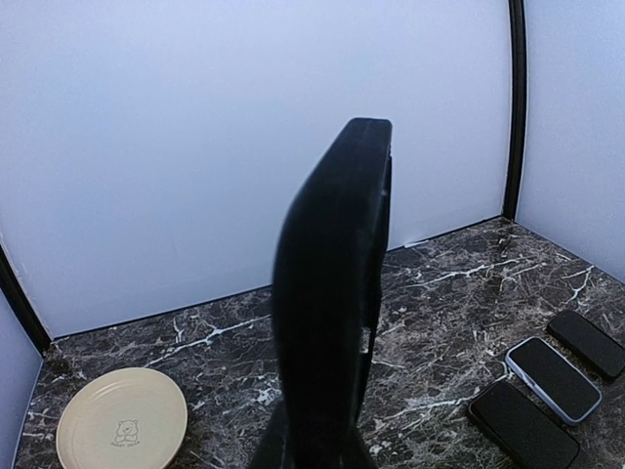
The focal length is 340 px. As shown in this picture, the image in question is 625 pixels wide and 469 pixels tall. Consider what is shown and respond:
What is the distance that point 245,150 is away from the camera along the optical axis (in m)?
0.553

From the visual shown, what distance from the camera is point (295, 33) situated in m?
0.497

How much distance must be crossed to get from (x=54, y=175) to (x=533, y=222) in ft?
3.615

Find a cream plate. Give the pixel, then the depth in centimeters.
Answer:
[122,420], 36.1 centimeters

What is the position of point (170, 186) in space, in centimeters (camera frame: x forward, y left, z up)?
(53.1, 22.6, 8.4)

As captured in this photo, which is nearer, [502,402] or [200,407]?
[502,402]

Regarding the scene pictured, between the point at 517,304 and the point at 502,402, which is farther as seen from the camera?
the point at 517,304

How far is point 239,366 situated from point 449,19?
0.775 m

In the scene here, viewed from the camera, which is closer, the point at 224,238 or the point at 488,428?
the point at 488,428

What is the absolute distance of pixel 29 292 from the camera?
0.501 metres

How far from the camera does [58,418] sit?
355mm

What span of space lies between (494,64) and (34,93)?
95.0 cm

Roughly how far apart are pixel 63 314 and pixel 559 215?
3.803ft

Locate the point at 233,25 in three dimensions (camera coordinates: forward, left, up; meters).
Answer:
(0.461, 0.114, 0.339)

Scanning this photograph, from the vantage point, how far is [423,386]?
38.7 centimetres

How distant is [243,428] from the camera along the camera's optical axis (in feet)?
0.240

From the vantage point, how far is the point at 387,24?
536 mm

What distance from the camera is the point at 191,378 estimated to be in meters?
0.439
